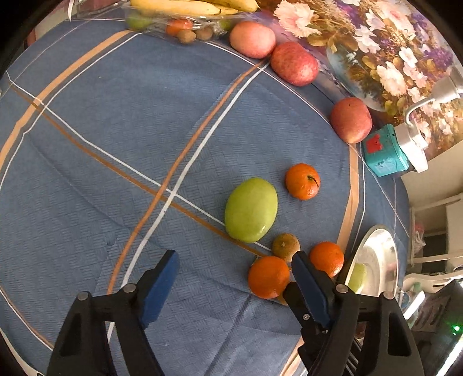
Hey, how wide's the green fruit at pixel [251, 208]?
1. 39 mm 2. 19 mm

1

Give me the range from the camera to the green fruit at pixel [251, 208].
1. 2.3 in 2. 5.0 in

2

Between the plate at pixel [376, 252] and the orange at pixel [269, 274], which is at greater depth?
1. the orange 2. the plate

2

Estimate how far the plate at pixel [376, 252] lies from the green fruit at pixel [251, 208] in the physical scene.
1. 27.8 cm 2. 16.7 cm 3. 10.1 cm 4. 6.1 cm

1

